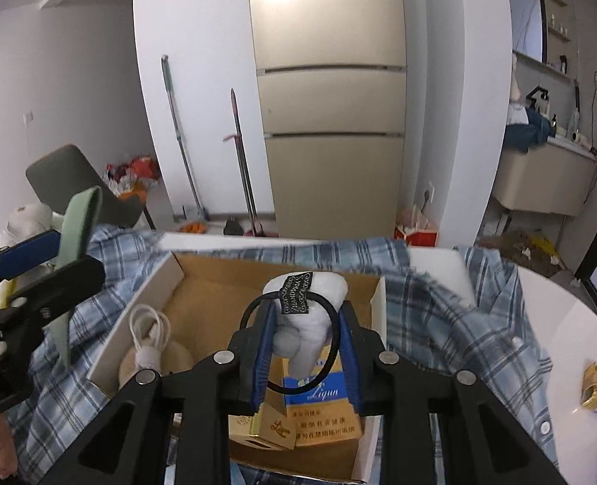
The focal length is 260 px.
Tell me if the spot at pixel 162,133 is beyond 3.6 feet from the camera. Return a boolean. True
Roughly how much farther back than the spot at pixel 243,198 is the spot at pixel 142,156 in feet? No need to be exact. Spell it out. Four feet.
which of the spot at pixel 193,142 and the spot at pixel 316,99 does the camera see from farther away The spot at pixel 193,142.
Is the spot at pixel 95,320 or the spot at pixel 390,84 the nearer one? The spot at pixel 95,320.
Determine the distance from the spot at pixel 390,84 to the spot at pixel 162,133. Measure in feet. No need to be exact. Spell it out. Five feet.
